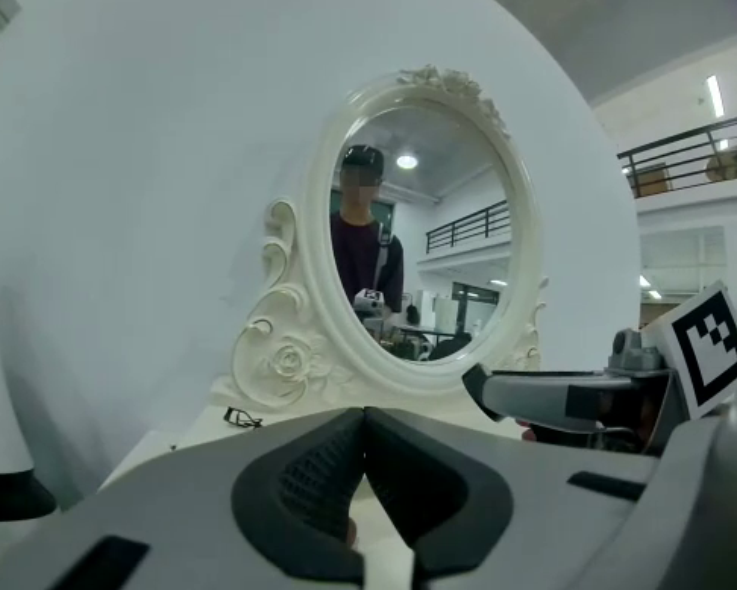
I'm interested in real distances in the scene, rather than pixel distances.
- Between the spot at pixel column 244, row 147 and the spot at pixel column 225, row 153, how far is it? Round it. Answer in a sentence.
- Measured point to point, the spot at pixel column 225, row 153 and the spot at pixel column 244, row 147 are 0.04 m apart.
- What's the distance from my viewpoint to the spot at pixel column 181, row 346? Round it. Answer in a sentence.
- The camera sees the spot at pixel column 181, row 346 at a depth of 0.30 m.
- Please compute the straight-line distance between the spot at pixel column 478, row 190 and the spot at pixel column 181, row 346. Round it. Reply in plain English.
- Straight-line distance, the spot at pixel column 478, row 190 to the spot at pixel column 181, row 346: 0.69 m.
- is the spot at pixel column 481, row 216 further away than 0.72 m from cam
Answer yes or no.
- No.
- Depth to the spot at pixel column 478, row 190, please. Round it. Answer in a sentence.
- The distance between the camera and the spot at pixel column 478, row 190 comes out to 0.50 m.
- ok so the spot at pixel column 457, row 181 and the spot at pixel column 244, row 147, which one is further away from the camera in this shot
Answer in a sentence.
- Comparing how far the spot at pixel column 457, row 181 and the spot at pixel column 244, row 147 are from the camera, the farther is the spot at pixel column 457, row 181.
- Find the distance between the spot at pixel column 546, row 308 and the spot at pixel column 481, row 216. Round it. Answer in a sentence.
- distance from the spot at pixel column 546, row 308 to the spot at pixel column 481, row 216 is roughly 0.29 m
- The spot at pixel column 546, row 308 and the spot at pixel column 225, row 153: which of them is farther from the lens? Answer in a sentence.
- Measured from the camera, the farther of the spot at pixel column 546, row 308 and the spot at pixel column 225, row 153 is the spot at pixel column 546, row 308.
